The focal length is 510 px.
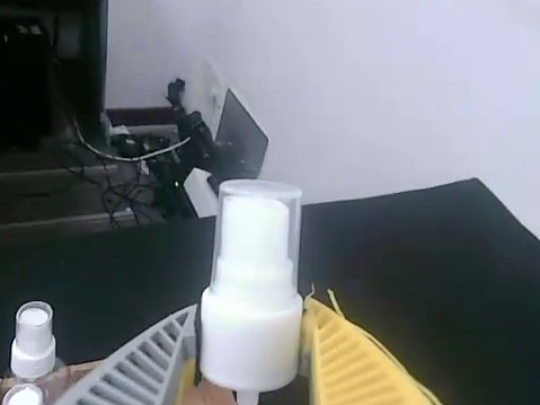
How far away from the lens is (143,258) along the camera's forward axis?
20.66 inches

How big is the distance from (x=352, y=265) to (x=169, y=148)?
1127 millimetres

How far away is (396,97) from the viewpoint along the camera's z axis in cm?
90.8

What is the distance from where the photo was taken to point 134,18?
1.665 metres

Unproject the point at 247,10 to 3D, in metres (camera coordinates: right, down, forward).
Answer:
(-0.059, -0.495, 1.347)

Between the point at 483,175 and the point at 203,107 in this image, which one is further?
the point at 203,107

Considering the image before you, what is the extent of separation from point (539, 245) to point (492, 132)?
17.1 cm

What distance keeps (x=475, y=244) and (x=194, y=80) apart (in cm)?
124.6

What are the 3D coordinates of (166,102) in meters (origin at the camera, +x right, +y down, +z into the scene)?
(-0.372, -0.359, 1.844)

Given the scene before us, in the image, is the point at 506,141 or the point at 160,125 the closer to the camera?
the point at 506,141

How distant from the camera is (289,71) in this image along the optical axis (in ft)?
3.944

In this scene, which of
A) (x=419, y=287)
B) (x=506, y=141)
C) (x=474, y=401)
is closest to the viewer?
(x=474, y=401)

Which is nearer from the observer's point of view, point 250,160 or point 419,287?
point 419,287

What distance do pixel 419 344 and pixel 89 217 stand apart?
111.6 centimetres

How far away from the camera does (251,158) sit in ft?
4.544

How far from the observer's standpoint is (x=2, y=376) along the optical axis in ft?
1.297

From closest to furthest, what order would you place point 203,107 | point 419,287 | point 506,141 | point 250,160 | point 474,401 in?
point 474,401 → point 419,287 → point 506,141 → point 250,160 → point 203,107

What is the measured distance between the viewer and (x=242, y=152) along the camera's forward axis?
143.1 cm

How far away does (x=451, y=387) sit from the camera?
49.2 centimetres

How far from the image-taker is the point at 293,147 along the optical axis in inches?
47.96

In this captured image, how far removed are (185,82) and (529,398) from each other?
1.517m

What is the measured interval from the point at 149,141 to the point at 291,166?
25.71 inches

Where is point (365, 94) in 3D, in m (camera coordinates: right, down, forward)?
(0.180, -0.203, 0.977)
